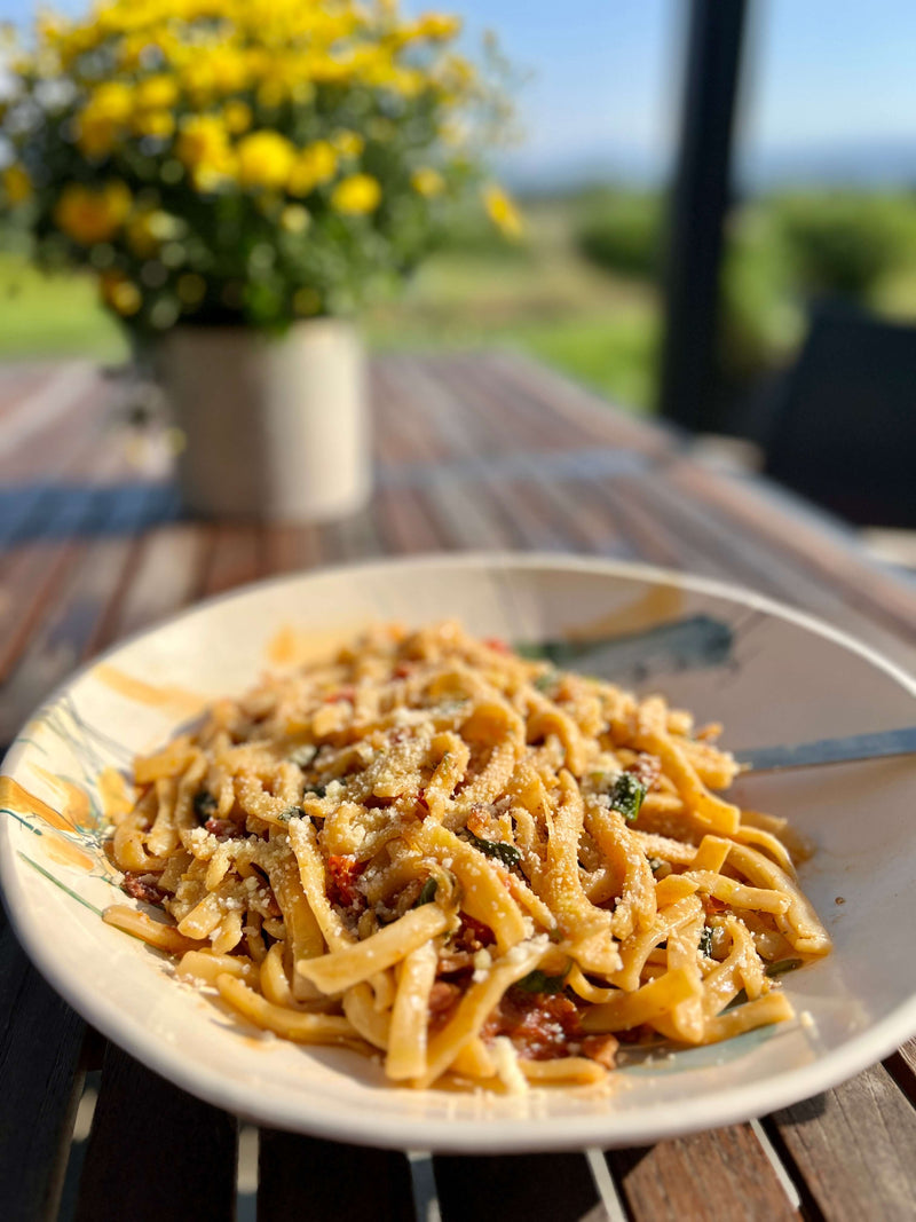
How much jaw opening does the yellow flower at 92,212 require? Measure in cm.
Looks like 4.6 cm.
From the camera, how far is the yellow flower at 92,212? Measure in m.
It's about 0.781 m away.
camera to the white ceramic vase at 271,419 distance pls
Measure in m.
Maybe 0.883 m.
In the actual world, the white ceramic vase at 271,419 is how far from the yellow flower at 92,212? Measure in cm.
About 17.4 cm.
